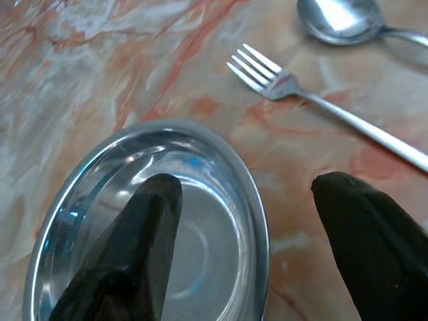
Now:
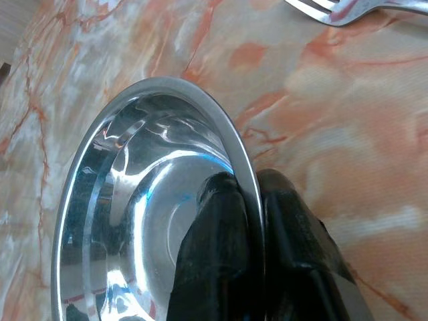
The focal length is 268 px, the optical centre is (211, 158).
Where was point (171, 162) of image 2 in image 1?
[132, 185]
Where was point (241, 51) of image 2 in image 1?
[200, 102]
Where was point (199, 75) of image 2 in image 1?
[164, 116]
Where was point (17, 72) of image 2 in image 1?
out of view
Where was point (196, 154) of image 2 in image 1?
hidden
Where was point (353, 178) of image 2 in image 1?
[269, 210]
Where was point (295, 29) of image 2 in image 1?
[242, 94]
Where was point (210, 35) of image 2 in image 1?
[176, 84]
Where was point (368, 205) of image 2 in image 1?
[277, 231]
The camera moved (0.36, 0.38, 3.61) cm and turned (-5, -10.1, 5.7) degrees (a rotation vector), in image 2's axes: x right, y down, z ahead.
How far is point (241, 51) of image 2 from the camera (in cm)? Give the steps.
Match in image 1: (200, 102)
Lens distortion: small
Without the rotation = (200, 102) rotated by (5, 10.1, -5.7) degrees = (241, 76)
Shift in y = 76 - 51 = 25 px
Pixels from centre = 76 - 158 = -82 px
Depth = (focal length * move down - pixels from centre * move ahead) / shift = (268 * 0.38 - (-82) * 3.61) / 25 = (101.84 - (-296.02)) / 25 = 397.86 / 25 = 15.9 cm
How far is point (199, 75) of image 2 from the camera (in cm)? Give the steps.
Match in image 1: (164, 116)
Lens distortion: small
Without the rotation = (164, 116) rotated by (5, 10.1, -5.7) degrees = (206, 95)
Shift in y = 95 - 75 = 20 px
Pixels from centre = 95 - 158 = -63 px
Depth = (focal length * move down - pixels from centre * move ahead) / shift = (268 * 0.38 - (-63) * 3.61) / 20 = (101.84 - (-227.43)) / 20 = 329.27 / 20 = 16.5 cm
